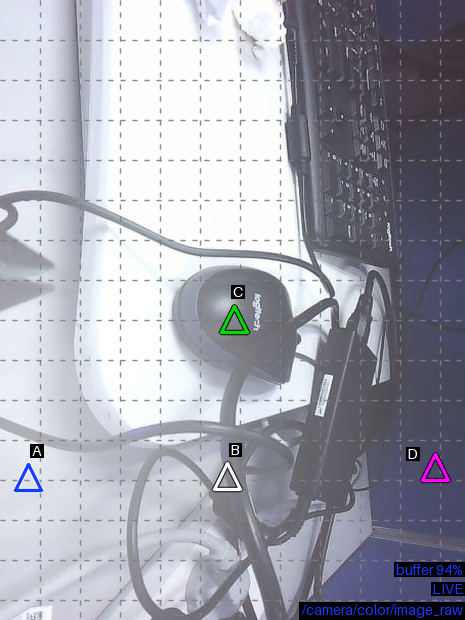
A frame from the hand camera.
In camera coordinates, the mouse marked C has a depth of 9.2 inches.
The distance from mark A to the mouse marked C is 5.1 inches.
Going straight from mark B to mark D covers 18.9 inches.
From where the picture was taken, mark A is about 9.0 inches away.
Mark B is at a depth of 6.6 inches.
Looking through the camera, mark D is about 22.1 inches away.
